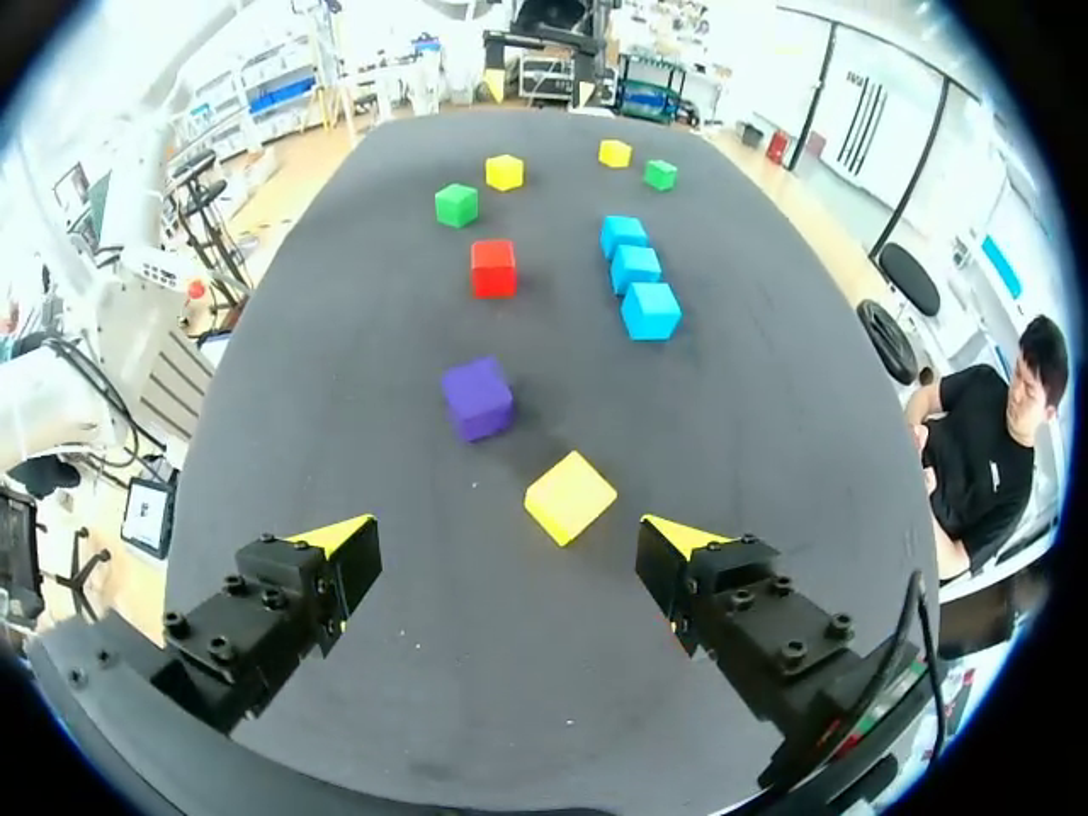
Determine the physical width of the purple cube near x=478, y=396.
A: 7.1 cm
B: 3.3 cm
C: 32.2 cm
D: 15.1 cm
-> B
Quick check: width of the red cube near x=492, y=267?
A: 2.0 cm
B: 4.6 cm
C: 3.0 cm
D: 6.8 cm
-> C
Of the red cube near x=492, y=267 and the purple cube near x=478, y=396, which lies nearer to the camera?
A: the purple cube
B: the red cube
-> A
